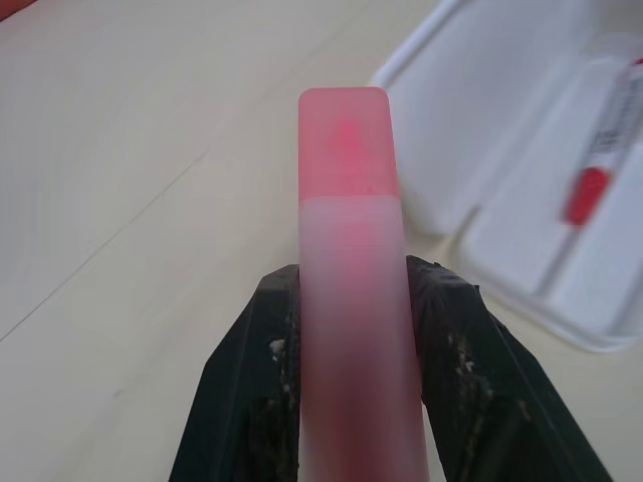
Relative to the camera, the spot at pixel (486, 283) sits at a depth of 7.7 in.
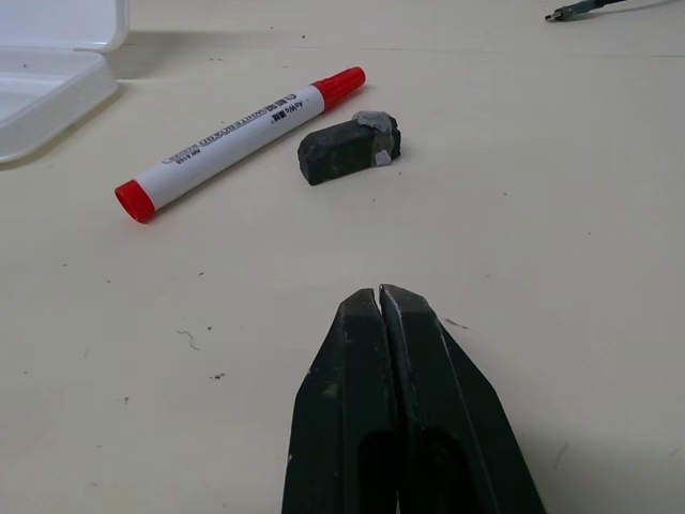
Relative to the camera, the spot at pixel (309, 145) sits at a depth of 6.1 in.
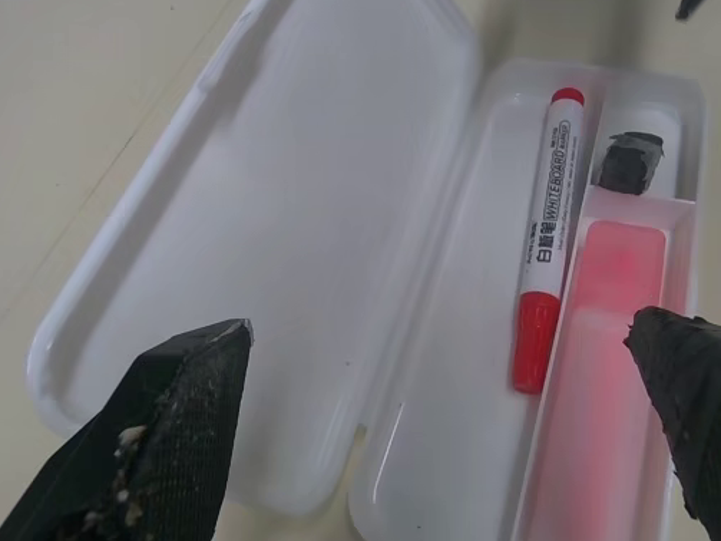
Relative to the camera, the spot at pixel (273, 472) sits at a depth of 6.0 in.
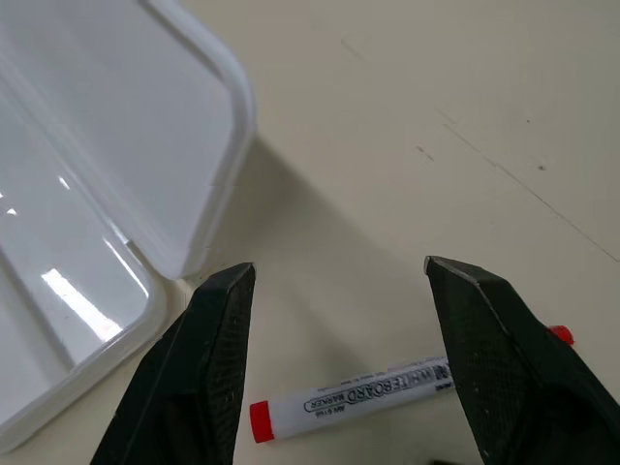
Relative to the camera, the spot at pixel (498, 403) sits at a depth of 2.6 in.
